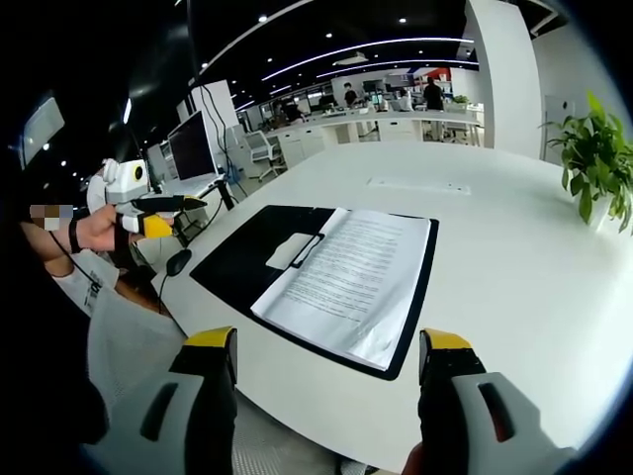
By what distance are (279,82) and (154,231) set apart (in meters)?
6.15

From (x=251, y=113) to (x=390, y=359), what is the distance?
19.652 ft

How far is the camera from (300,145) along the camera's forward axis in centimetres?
272.9

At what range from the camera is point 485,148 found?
0.72m

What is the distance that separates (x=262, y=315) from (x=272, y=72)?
594.8 cm

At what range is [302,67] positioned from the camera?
4.10m

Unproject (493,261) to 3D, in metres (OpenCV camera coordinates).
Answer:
(0.275, 0.032, 0.260)

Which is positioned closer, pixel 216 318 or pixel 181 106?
pixel 216 318

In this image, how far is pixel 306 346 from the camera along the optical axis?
0.24m

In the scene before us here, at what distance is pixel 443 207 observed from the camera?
41.0 centimetres

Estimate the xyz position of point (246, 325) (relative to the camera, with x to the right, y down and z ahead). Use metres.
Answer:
(-0.118, 0.125, 0.283)

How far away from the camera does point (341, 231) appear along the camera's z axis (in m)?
0.40

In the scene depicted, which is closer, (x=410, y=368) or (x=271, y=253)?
(x=410, y=368)

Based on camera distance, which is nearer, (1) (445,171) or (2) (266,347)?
(2) (266,347)

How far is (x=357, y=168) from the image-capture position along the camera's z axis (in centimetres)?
71.3

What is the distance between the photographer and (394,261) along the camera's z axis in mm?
313

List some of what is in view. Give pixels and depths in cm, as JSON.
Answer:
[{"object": "pages", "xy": [356, 272], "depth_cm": 31.1}]

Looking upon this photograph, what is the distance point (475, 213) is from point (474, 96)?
22.736 feet
